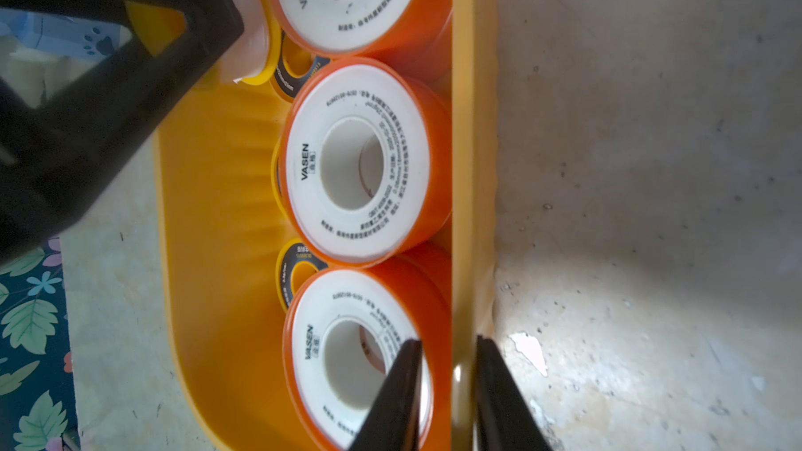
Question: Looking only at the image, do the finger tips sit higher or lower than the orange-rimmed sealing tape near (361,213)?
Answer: The finger tips are lower in the image.

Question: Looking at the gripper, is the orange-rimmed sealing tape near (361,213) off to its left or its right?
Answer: Going by the photo, left.

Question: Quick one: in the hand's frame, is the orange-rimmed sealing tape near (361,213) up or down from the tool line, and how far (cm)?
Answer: About 3.3 cm up.

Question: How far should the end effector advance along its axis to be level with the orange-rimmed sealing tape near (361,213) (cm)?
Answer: Approximately 2.8 cm.

